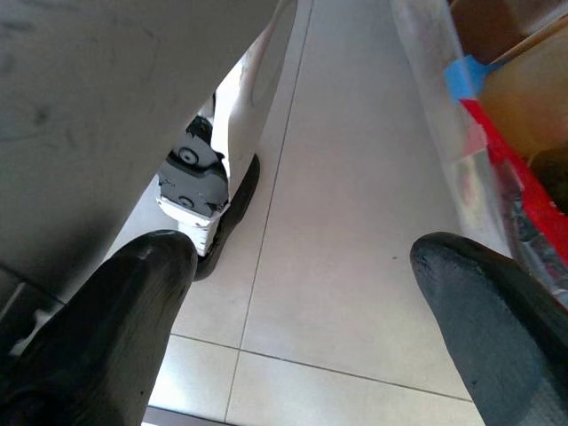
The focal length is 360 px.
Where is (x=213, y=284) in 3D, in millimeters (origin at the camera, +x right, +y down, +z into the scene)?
(-108, 110, 531)

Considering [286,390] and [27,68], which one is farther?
[286,390]

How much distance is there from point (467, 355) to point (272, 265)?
459 mm

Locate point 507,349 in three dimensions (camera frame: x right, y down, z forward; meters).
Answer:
(0.041, 0.026, 0.066)

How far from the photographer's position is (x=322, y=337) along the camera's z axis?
515mm

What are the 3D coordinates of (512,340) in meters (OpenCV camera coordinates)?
(0.041, 0.023, 0.064)

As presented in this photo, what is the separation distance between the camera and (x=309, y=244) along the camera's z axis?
532 mm

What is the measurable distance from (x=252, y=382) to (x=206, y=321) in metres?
0.109

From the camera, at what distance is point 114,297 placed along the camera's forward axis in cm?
6.5

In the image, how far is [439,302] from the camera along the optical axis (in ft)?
0.296

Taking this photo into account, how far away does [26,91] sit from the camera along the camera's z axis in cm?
5.8

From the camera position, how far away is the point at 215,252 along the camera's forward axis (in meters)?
0.494

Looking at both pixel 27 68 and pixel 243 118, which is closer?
pixel 27 68

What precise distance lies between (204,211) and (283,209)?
264mm

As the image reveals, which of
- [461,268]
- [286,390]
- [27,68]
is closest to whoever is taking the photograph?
[27,68]

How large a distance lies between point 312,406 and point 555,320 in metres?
0.522

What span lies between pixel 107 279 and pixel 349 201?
485mm

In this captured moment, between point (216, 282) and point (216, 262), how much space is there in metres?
0.034

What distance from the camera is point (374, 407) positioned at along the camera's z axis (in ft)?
1.660

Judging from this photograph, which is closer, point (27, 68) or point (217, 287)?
point (27, 68)

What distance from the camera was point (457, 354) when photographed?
3.29 inches

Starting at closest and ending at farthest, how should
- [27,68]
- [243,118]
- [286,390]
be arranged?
[27,68] < [243,118] < [286,390]

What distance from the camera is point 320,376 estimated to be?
0.512 metres
